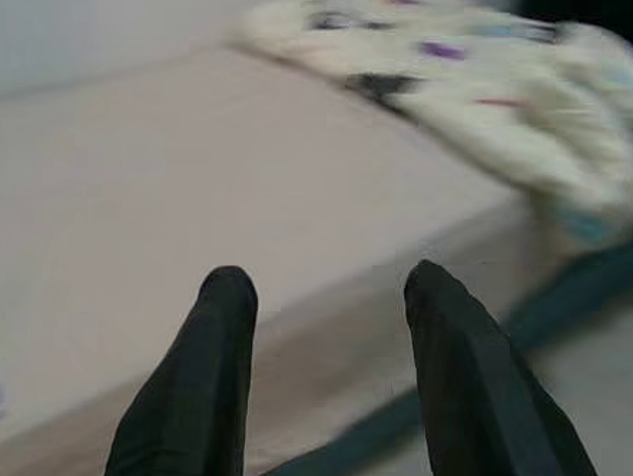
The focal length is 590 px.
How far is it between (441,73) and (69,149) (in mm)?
667

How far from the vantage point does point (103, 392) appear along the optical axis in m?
0.567

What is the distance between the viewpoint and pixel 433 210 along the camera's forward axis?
2.684 feet

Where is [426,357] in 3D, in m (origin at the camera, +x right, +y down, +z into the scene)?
(0.017, 0.018, 0.092)

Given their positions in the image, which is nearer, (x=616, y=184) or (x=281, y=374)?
(x=281, y=374)

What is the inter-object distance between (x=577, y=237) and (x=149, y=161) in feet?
2.142

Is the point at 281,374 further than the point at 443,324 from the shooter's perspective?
Yes

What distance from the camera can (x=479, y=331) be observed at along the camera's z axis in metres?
0.083

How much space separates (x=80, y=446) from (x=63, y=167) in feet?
1.590

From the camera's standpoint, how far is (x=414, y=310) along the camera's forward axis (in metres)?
0.104

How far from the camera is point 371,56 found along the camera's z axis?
111.6cm

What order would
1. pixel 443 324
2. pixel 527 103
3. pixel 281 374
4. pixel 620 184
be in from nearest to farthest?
1. pixel 443 324
2. pixel 281 374
3. pixel 620 184
4. pixel 527 103

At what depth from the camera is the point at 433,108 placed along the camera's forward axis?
96.2 cm

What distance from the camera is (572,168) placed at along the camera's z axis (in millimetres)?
828

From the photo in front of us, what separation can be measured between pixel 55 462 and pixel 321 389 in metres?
0.295

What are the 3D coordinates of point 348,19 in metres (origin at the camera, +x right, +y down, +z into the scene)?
(0.075, -0.508, 1.329)

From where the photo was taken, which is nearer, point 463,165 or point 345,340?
point 345,340

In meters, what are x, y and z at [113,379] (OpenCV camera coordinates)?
(-0.201, 0.139, 0.579)

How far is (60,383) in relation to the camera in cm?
57.3

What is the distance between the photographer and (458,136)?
93.1cm

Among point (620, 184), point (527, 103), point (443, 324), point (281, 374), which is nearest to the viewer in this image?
point (443, 324)

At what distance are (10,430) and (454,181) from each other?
64.3cm

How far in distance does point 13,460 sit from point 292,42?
0.961 m
